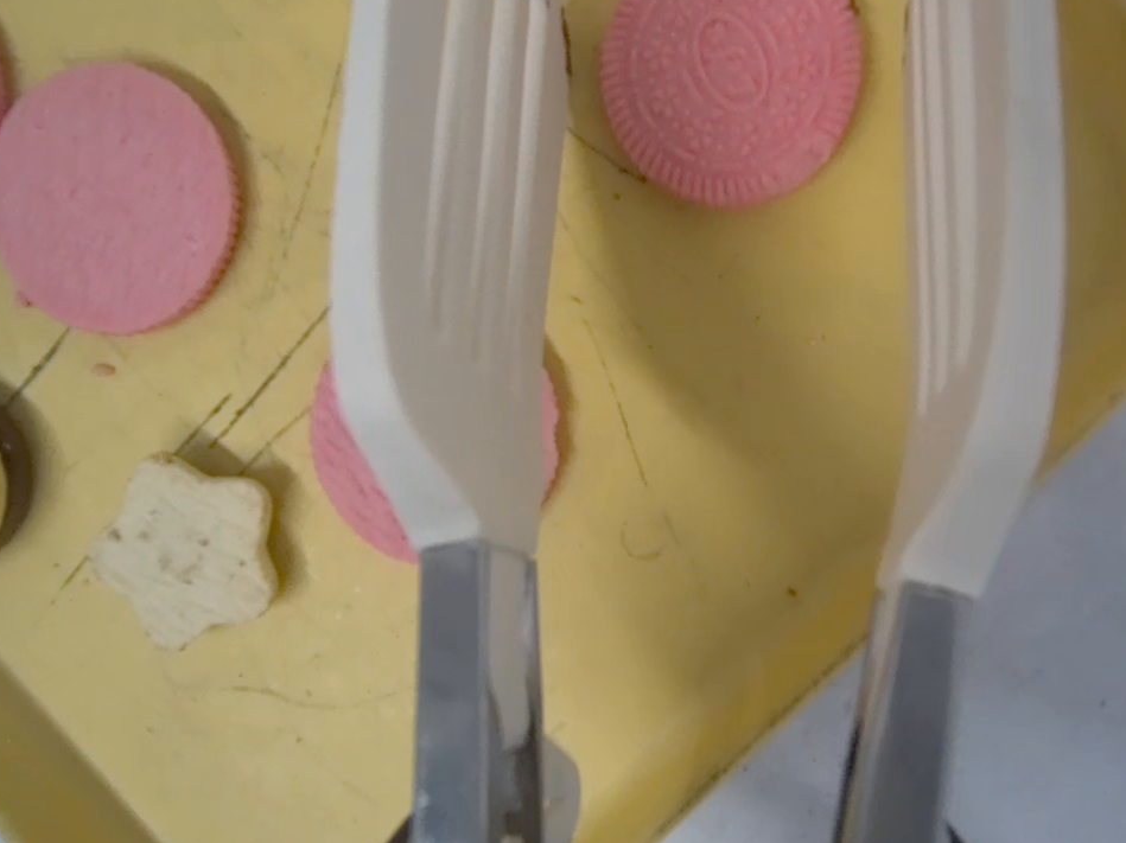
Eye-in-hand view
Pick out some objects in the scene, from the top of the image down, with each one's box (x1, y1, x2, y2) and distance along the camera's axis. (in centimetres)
pink round cookie: [310, 363, 560, 563]; 13.7 cm
star-shaped cookie: [90, 456, 279, 650]; 13.6 cm

